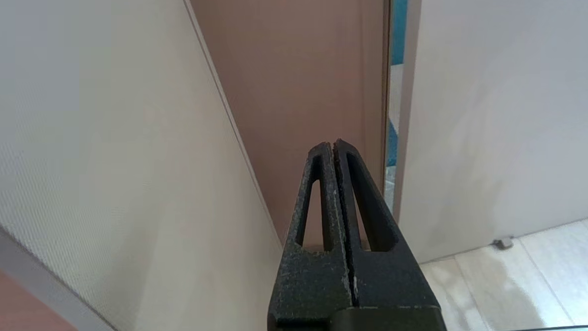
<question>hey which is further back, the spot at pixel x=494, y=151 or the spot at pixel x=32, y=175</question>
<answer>The spot at pixel x=494, y=151</answer>
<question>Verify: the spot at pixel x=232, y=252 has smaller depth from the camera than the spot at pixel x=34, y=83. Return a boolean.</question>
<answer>False</answer>
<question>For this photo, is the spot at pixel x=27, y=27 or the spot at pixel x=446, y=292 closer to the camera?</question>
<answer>The spot at pixel x=27, y=27</answer>
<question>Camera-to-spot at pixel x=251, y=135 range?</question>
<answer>0.727 m</answer>
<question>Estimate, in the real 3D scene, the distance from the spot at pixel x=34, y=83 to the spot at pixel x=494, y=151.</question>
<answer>0.718 m</answer>
